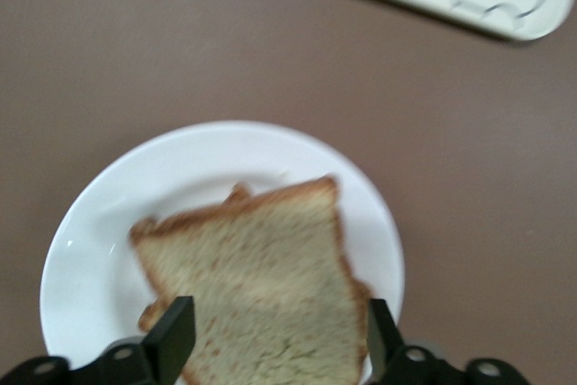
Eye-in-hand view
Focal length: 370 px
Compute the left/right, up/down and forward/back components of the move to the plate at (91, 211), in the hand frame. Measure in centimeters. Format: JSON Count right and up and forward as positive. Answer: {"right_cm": -11.7, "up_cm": 3.4, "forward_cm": 5.9}
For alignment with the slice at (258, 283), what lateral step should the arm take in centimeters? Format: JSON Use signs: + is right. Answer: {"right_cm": -1.6}
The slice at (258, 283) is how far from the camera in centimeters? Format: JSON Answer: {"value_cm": 20.5}
